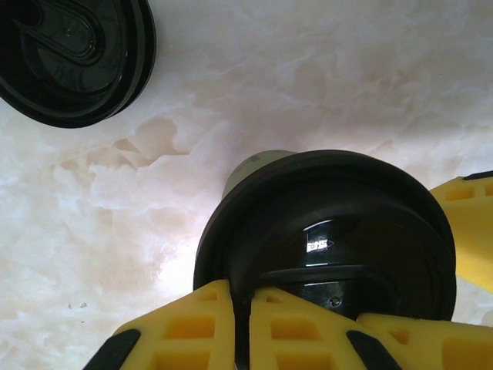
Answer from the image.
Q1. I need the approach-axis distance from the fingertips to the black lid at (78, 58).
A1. 0.098 m

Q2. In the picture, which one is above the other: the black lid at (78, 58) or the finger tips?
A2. The black lid at (78, 58)

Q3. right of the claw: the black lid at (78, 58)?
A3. No

